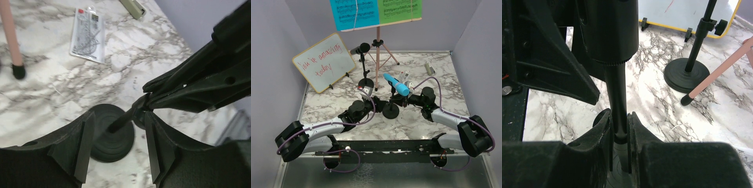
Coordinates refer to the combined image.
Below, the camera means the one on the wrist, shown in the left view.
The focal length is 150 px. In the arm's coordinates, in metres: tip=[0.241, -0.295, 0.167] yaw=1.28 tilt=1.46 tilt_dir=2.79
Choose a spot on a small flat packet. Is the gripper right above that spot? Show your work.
Small flat packet: at (88, 35)
Spot straight below the gripper: (84, 149)
Offset right in the image ~ -0.032 m (measured in the arm's xy plane; from this camera angle, the point appears right of the landing spot)
Offset up in the image ~ 0.272 m
Image right, in the arm's axes = (cos(yaw), sin(yaw)) = (cos(1.28), sin(1.28)) = (0.287, 0.958)
Image up, in the arm's axes = (-sin(yaw), cos(yaw)) = (-0.958, 0.287)
Move = offset right * image right + offset up * image up = -0.032 * (0.287, 0.958) + 0.272 * (-0.958, 0.287) = (-0.270, 0.047) m
Goal = tip + move = (0.241, -0.295) + (-0.270, 0.047) = (-0.029, -0.248) m
Length of the move = sqrt((-0.270)**2 + 0.047**2) = 0.274 m
Lined up (within 0.02 m)? 0.274 >= 0.02, so no
